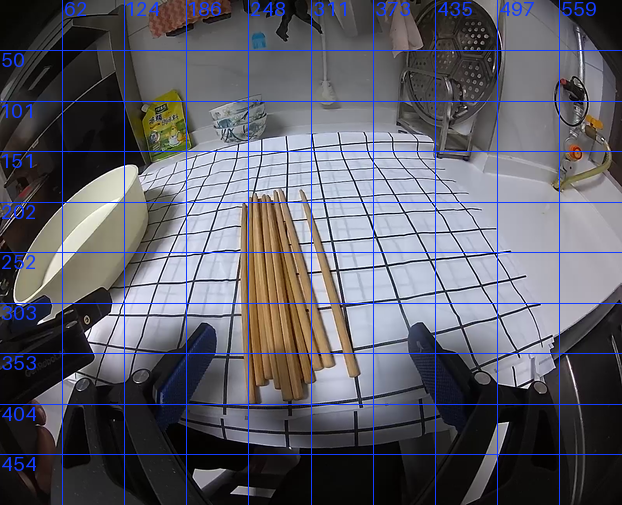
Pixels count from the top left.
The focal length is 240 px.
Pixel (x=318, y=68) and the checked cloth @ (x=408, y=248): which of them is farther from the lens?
Pixel (x=318, y=68)
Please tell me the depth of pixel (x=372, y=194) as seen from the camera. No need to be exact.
12 inches
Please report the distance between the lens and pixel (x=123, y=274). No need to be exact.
9 inches
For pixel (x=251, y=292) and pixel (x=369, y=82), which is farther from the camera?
Pixel (x=369, y=82)
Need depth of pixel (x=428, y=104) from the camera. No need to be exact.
15 inches
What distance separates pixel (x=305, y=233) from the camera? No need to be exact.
10 inches
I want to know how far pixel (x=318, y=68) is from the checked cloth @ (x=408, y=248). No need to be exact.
19 inches
